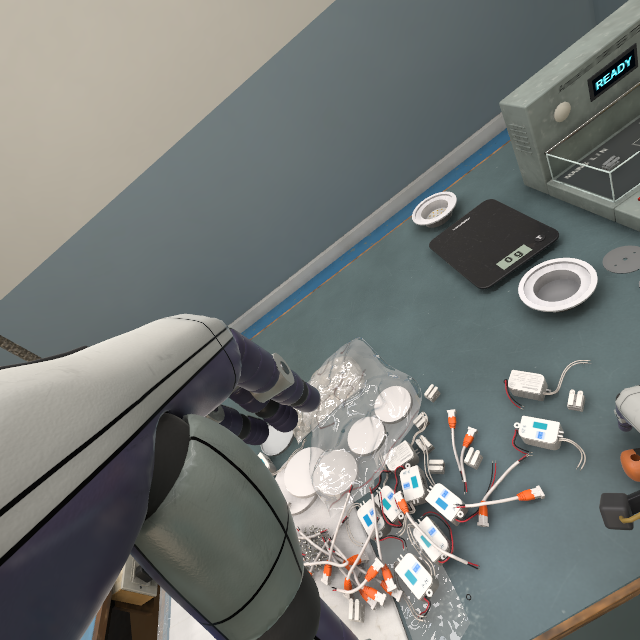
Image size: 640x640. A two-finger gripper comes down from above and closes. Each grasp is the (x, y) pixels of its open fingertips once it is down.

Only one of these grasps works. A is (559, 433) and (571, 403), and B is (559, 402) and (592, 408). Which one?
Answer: B

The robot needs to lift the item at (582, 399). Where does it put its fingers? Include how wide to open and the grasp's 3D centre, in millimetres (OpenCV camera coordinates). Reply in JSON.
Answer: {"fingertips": [[554, 396], [601, 408]], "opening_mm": 56, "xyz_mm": [348, 111, 533]}

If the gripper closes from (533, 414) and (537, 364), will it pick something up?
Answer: Yes

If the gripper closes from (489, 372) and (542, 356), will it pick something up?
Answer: No

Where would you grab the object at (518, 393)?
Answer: [[526, 405], [528, 369]]

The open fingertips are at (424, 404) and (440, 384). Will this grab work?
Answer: Yes

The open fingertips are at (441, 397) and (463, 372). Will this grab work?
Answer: No

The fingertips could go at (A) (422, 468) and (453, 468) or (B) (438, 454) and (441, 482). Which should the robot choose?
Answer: B

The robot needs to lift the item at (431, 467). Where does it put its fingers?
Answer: [[437, 455], [438, 481]]

